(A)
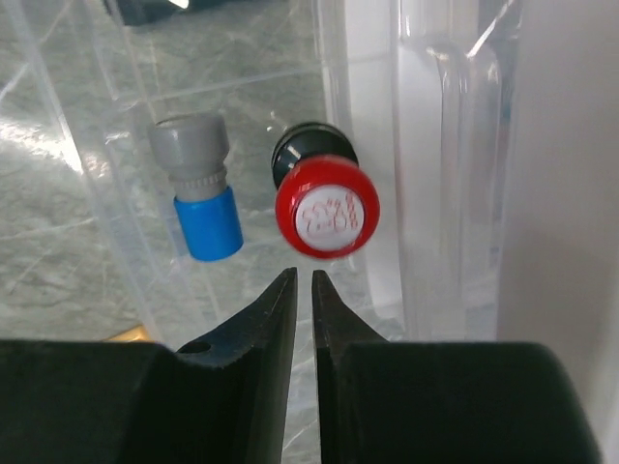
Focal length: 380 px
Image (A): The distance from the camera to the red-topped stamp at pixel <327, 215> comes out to 124 mm.
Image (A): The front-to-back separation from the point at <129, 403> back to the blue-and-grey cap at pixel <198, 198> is 130 mm.
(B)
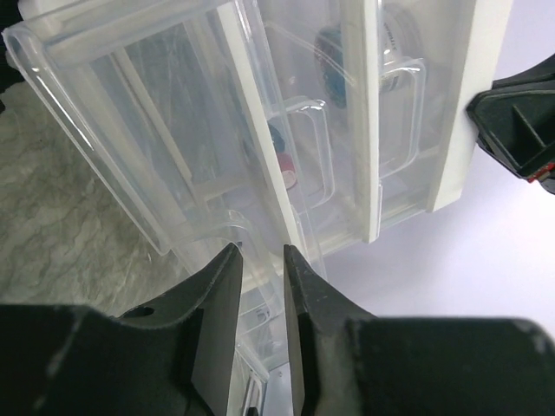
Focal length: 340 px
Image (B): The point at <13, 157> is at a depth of 174 mm.
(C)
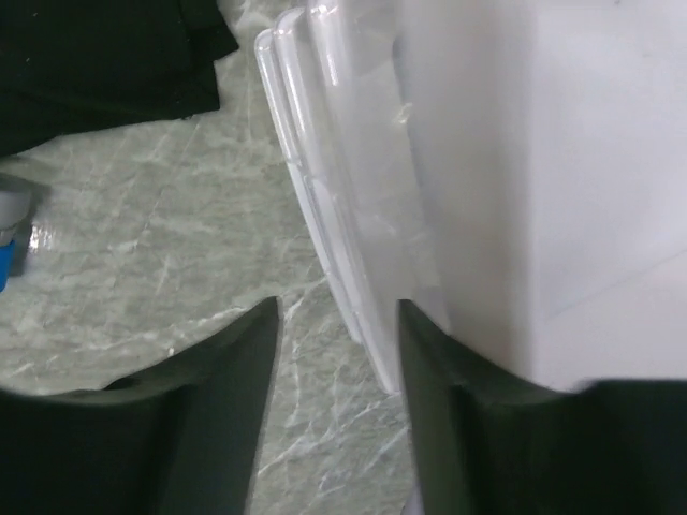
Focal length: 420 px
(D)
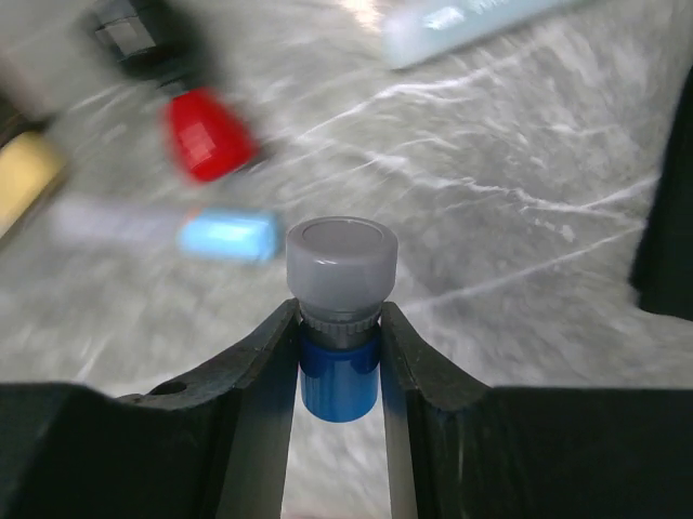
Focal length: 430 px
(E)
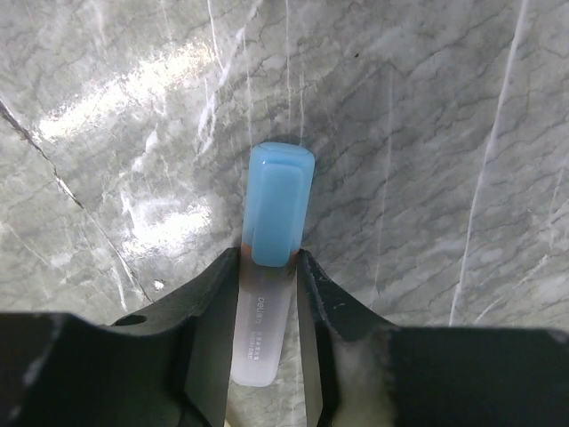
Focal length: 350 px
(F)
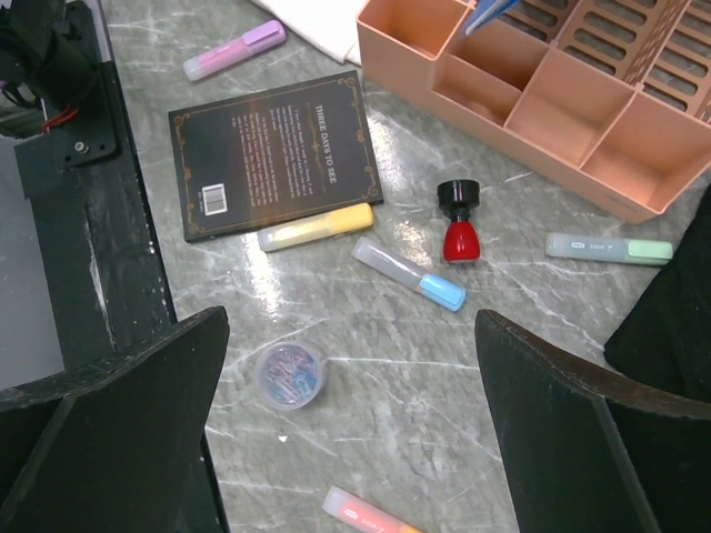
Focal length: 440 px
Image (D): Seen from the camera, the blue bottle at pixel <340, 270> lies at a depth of 114 mm.
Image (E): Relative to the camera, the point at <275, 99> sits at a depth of 126 mm.
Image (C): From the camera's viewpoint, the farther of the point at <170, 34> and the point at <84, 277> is the point at <84, 277>.
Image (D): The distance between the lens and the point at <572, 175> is 196 mm.
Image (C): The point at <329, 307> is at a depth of 331 mm.
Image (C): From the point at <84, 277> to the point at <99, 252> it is 19 mm.
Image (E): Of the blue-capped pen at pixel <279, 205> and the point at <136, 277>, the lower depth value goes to the blue-capped pen at pixel <279, 205>.
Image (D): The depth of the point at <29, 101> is 205 mm.
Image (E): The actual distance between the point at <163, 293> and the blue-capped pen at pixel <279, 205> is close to 75 mm.
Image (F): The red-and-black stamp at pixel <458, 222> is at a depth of 417 mm.
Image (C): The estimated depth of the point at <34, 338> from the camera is 266 mm.
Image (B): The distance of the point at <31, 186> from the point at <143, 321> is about 161 mm.
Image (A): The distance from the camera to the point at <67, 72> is 226 mm.
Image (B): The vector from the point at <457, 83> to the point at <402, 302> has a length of 490 mm.
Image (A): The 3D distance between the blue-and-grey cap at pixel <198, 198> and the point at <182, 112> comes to 107 mm.
